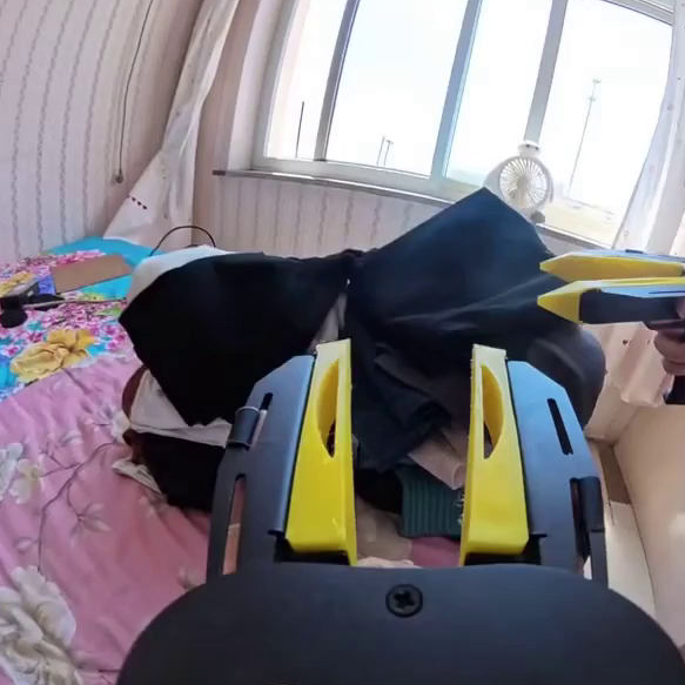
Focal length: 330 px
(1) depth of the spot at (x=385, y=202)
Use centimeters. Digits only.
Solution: 138.8
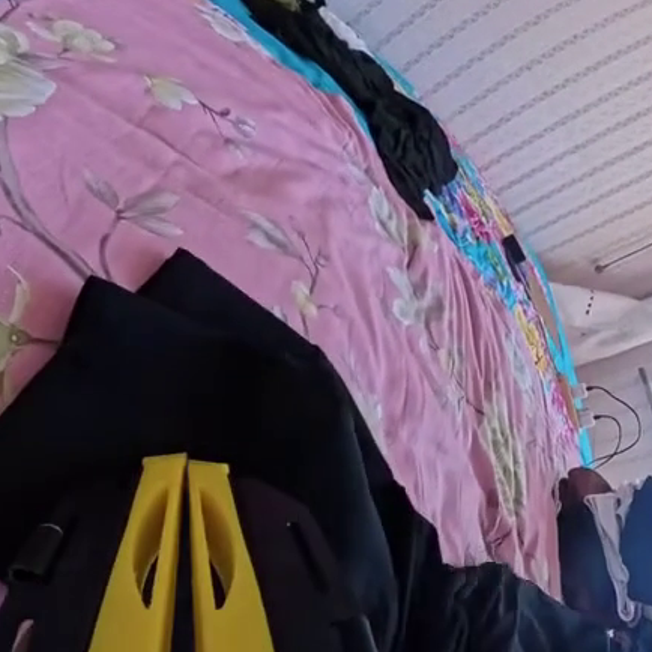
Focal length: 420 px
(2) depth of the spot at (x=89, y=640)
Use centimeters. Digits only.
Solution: 4.8
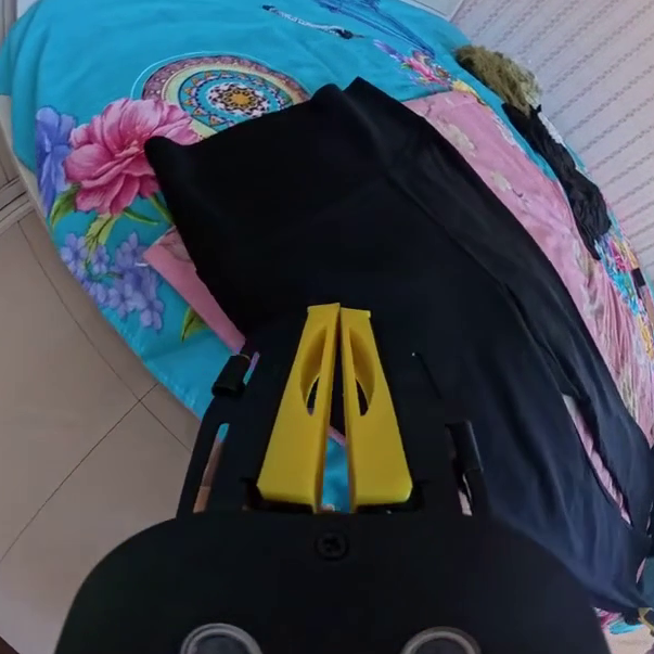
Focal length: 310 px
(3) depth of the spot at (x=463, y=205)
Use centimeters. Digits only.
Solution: 30.9
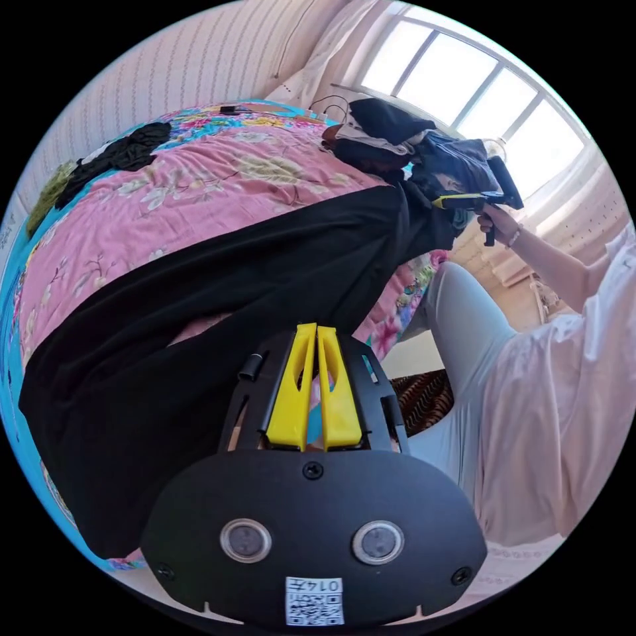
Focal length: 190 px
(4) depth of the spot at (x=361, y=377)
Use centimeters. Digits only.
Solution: 8.4
